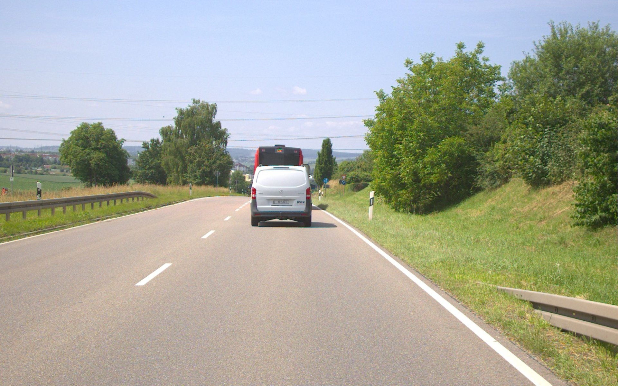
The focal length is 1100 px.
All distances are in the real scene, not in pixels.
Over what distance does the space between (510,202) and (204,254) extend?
69.3ft

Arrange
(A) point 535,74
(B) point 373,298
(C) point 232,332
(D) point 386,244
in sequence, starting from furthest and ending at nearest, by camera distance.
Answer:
1. (A) point 535,74
2. (D) point 386,244
3. (B) point 373,298
4. (C) point 232,332

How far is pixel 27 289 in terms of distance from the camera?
14375mm

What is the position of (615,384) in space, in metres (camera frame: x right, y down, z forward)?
(2.11, 1.33, 7.55)

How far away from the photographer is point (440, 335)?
10.5 metres

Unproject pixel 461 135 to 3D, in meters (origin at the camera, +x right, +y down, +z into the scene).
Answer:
(7.12, -2.45, 50.94)

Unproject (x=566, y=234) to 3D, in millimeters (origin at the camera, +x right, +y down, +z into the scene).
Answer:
(6364, 1120, 26993)

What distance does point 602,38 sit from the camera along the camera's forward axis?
50.8 metres

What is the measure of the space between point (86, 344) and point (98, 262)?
9.42m

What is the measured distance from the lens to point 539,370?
28.6 feet

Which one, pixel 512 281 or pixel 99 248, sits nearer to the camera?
pixel 512 281

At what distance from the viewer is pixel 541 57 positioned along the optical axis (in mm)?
52037

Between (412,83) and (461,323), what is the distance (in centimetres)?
4310

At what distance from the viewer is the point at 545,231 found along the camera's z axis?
2921cm

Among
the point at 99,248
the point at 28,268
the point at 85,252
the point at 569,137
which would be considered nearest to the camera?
the point at 28,268

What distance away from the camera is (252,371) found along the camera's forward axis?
8.48m

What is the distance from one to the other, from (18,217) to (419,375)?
24935mm

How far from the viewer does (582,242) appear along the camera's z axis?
24.1m

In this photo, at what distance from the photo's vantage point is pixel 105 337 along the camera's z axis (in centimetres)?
1018

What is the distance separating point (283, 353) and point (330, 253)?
1195 cm

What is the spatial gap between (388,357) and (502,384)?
1.41 meters

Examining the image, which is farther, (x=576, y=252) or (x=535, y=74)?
(x=535, y=74)

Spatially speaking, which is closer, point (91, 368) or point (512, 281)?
point (91, 368)
